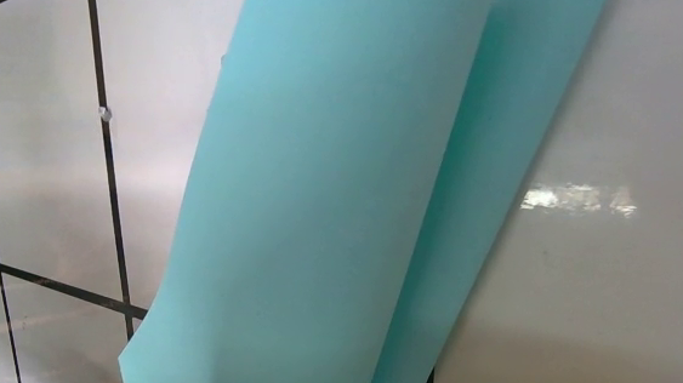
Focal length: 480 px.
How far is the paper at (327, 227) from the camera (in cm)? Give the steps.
Physical span ≈ 5.6 cm
Opposite edges: (193, 166), (466, 291)
Span in the image = √((466 − 193)² + (291 − 166)²) = 300 px
Distance = focal length × physical span ÷ span in the image = 480 × 5.6 ÷ 300 = 9.0 cm
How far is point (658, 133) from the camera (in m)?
0.062
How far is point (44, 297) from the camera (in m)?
0.188
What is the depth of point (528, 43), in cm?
6.7
